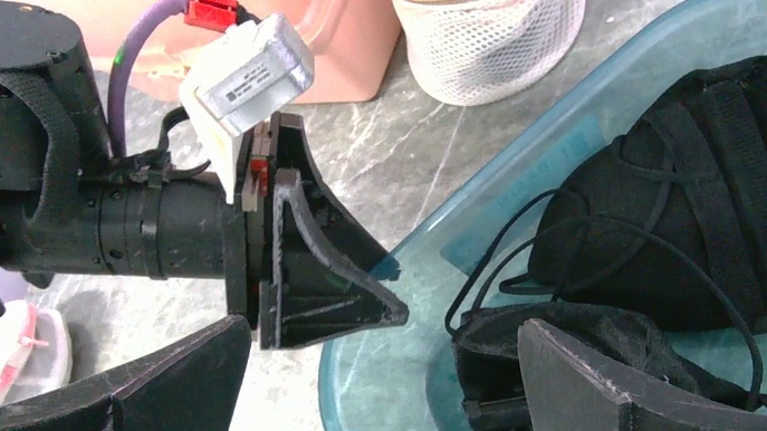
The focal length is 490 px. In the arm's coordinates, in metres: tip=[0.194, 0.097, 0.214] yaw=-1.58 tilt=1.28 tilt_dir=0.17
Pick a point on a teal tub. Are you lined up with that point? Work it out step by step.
Teal tub: at (398, 430)
Going straight down, the gripper lands at: (556, 392)
Offset right in the image ~ -0.120 m
Offset up in the image ~ -0.021 m
Image right, in the arm's axes = (cos(yaw), sin(yaw)) = (cos(-1.58), sin(-1.58)) = (-0.009, -1.000)
Image up, in the arm's axes = (-sin(yaw), cos(yaw)) = (1.000, -0.009)
Move = offset right * image right + offset up * image up = -0.120 * (-0.009, -1.000) + (-0.021) * (1.000, -0.009) = (-0.020, 0.120) m
Goal = tip + move = (0.194, 0.097) + (-0.020, 0.120) = (0.174, 0.217) m
Length of the move = sqrt((-0.020)**2 + 0.120**2) = 0.122 m
Lined up (within 0.02 m)? 0.122 >= 0.02, so no
